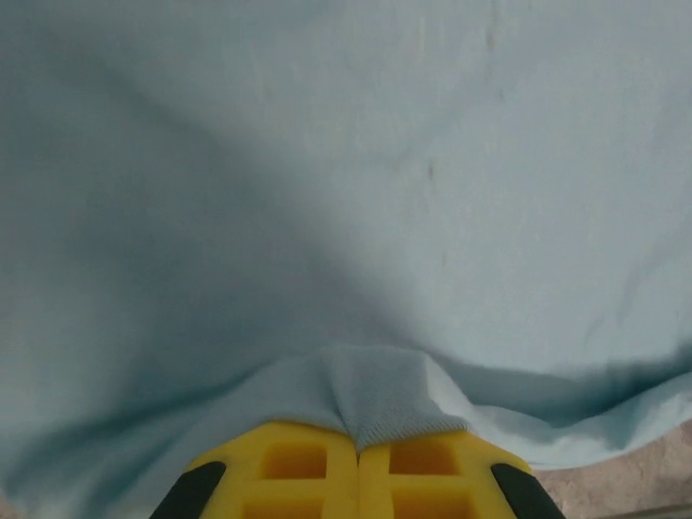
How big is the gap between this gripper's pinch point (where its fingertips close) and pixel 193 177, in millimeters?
103

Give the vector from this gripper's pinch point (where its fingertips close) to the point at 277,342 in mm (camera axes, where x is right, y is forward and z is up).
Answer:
(-35, 100, -2)

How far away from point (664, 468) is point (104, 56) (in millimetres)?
607

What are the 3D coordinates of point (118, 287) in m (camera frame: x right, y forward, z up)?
(-0.085, 0.154, -0.010)

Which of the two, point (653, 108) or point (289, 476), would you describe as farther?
point (653, 108)

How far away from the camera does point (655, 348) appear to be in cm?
33.9

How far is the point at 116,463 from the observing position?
16.2 cm

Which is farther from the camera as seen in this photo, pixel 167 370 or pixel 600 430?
pixel 600 430

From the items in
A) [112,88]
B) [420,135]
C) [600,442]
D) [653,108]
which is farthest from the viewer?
[600,442]

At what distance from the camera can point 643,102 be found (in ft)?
0.915

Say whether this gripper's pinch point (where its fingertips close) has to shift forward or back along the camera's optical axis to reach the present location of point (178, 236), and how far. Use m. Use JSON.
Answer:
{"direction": "forward", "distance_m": 0.064}

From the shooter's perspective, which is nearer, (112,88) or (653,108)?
(112,88)

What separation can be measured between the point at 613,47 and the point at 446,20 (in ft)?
0.436

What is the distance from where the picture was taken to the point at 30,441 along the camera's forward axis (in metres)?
0.148

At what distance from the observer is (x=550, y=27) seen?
0.224m

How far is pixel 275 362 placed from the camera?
7.59 inches

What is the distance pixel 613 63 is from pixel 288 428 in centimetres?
29.2

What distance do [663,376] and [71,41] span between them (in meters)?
0.440

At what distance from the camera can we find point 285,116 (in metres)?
0.163

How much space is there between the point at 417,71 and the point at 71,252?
0.154 meters

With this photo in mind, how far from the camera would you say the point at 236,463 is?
0.063 m

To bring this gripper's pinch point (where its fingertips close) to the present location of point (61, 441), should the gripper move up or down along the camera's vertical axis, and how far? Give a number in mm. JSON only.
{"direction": "down", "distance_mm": 31}

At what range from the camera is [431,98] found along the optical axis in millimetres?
194

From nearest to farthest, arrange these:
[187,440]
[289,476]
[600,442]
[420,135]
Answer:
[289,476] < [187,440] < [420,135] < [600,442]

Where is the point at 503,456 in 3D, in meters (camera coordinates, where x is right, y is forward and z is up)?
(0.023, 0.065, -0.030)

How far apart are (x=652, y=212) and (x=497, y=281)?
0.501ft

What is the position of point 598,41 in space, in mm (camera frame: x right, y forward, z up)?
(145, 246, 128)
